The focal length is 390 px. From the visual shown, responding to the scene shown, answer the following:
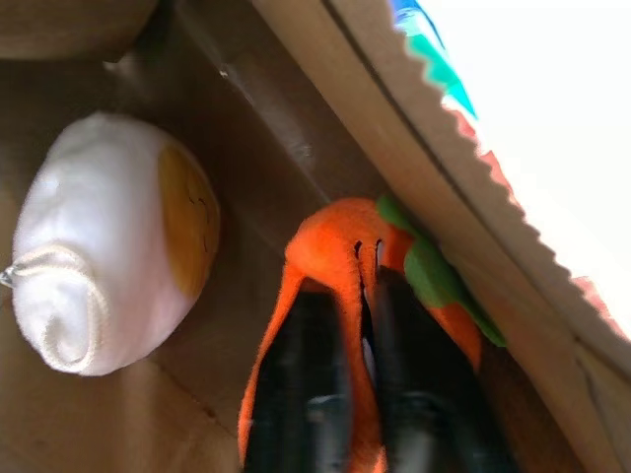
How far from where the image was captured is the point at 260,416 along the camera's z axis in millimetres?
62

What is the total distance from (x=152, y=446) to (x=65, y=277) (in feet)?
0.258

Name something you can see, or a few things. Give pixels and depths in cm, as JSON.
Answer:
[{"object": "white egg toy", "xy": [109, 246], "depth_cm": 11.1}, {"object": "orange carrot toy", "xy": [331, 252], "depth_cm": 8.4}, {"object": "paper bag", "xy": [295, 127], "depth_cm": 15.7}]

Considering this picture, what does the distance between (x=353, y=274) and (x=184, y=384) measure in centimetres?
12.0

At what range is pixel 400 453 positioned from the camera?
0.190 ft

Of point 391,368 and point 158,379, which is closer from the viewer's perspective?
point 391,368

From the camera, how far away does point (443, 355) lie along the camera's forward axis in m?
0.068

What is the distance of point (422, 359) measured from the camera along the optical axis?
0.217ft

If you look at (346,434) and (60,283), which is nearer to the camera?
(346,434)

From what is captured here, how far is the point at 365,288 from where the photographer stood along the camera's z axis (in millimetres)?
80

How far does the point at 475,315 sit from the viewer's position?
0.076 meters

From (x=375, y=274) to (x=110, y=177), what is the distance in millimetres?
87

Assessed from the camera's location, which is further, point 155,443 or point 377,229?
point 155,443

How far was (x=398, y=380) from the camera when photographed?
0.208 feet

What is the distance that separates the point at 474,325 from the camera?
8.0cm

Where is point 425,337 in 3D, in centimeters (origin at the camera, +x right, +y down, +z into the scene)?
(2.1, 1.8, 7.0)

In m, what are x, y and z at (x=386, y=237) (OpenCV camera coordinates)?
(0.014, 0.000, 0.071)
